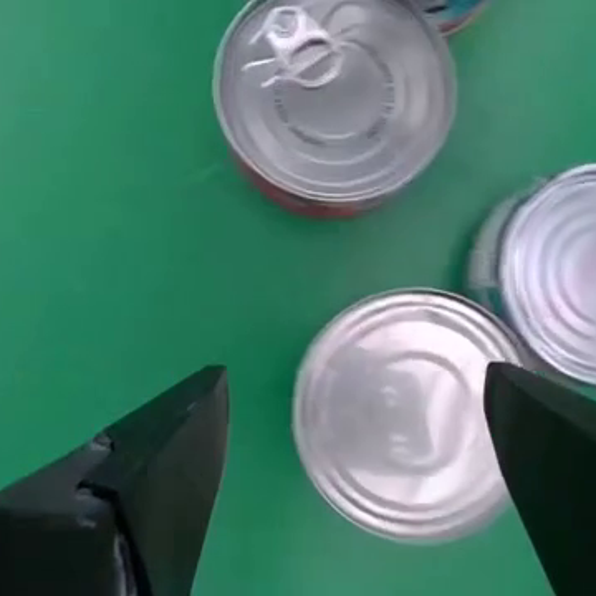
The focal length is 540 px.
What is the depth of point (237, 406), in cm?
21.8
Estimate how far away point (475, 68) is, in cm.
23.5
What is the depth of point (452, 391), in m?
0.193
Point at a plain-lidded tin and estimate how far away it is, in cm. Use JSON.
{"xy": [406, 414], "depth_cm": 19.0}
